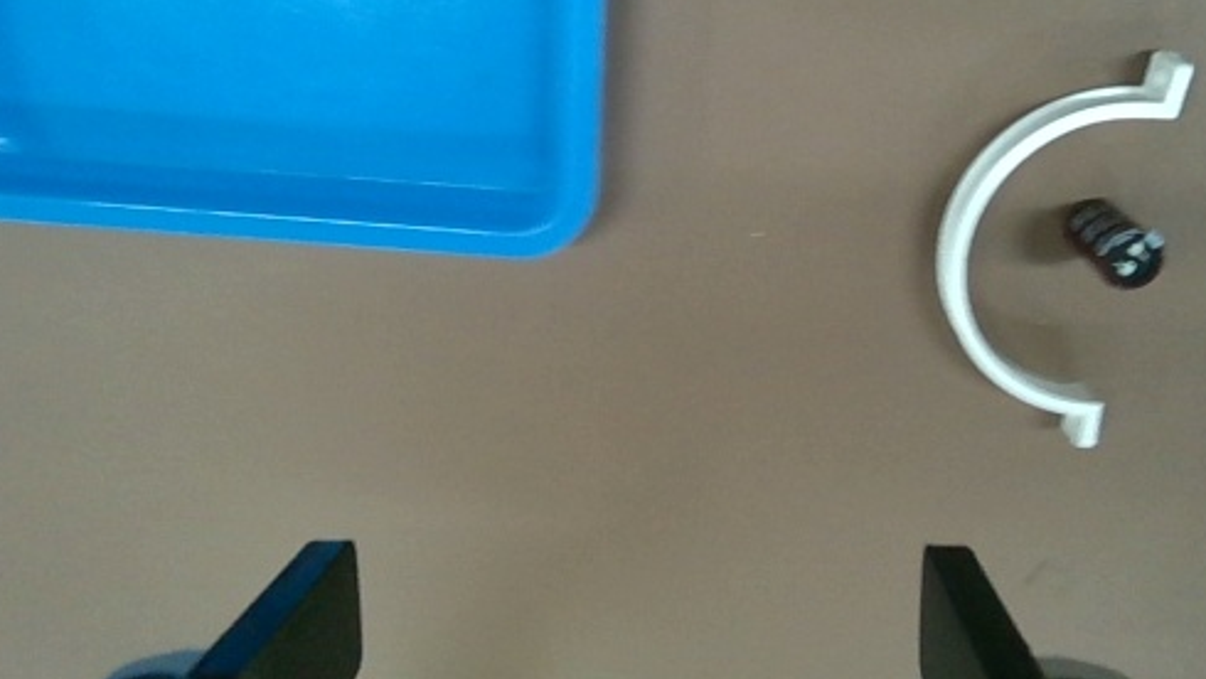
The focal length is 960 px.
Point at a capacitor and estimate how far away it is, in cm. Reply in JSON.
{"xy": [1121, 249], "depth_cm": 42.3}
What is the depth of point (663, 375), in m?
0.50
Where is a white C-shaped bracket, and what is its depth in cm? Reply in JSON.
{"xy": [1170, 72], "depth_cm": 42.1}
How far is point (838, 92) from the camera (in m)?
0.45
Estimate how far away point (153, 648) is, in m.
0.57
